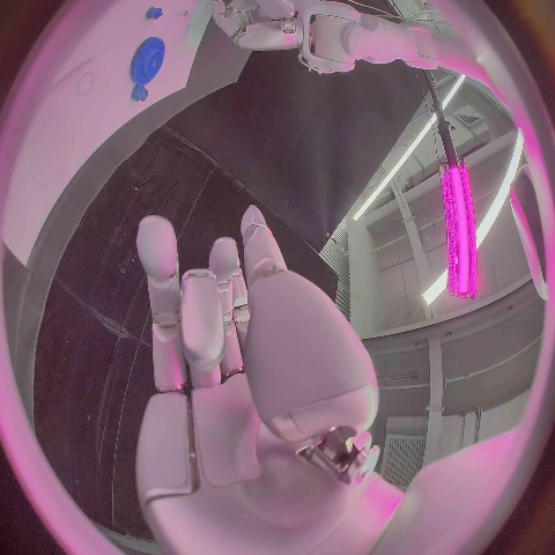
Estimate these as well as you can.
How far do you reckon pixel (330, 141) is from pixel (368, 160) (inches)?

around 13.9in

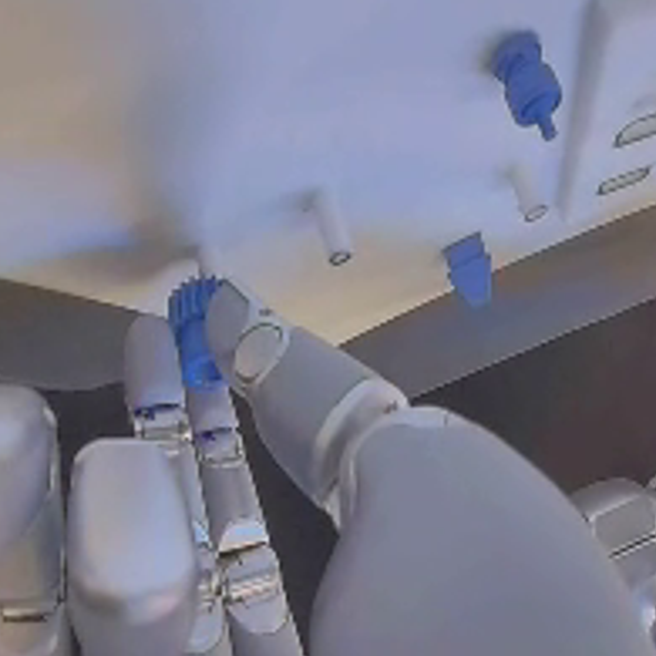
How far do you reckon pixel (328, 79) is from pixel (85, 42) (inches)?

around 2.1in

